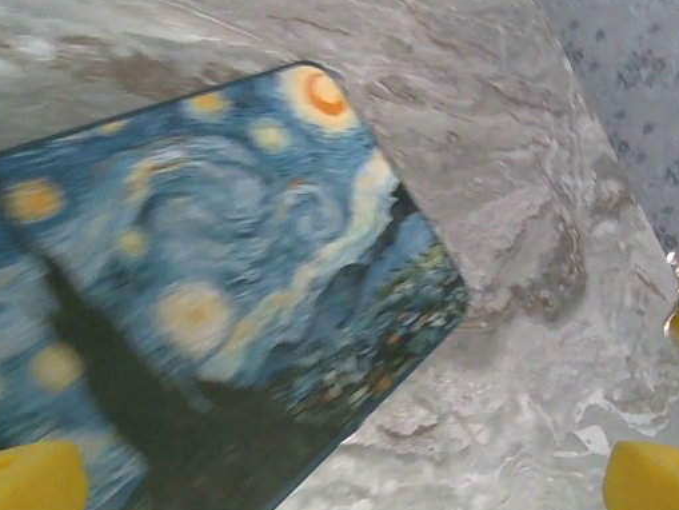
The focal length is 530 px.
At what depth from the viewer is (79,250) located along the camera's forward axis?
5.81 inches

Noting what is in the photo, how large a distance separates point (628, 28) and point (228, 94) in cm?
53.5

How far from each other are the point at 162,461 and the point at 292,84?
148mm

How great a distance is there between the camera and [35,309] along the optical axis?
0.136 metres

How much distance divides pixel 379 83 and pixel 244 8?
0.331 ft

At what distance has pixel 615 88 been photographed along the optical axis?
1.906 feet

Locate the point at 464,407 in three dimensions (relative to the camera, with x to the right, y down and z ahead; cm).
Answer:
(7.4, 9.0, 30.4)

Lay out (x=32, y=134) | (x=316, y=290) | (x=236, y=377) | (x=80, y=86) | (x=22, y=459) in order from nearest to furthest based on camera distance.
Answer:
(x=22, y=459), (x=236, y=377), (x=316, y=290), (x=32, y=134), (x=80, y=86)

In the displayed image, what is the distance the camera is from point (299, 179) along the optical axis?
0.199 m

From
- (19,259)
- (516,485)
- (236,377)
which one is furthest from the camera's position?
(516,485)

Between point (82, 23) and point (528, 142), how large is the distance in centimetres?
34.2

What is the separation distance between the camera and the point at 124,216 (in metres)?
0.158

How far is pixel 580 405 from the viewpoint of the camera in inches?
14.28

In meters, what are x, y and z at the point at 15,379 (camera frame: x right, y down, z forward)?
(-0.081, 0.031, 0.129)

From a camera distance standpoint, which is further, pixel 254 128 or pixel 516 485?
pixel 516 485

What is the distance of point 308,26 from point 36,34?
0.166 meters

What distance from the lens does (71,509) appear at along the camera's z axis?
0.290ft

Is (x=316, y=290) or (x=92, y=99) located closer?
(x=316, y=290)

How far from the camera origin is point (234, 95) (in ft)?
0.642

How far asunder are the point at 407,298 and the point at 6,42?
211 mm

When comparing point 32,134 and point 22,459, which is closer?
point 22,459

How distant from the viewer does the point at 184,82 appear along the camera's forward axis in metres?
0.279

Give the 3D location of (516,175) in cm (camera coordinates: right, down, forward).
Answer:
(14.0, -6.3, 41.7)
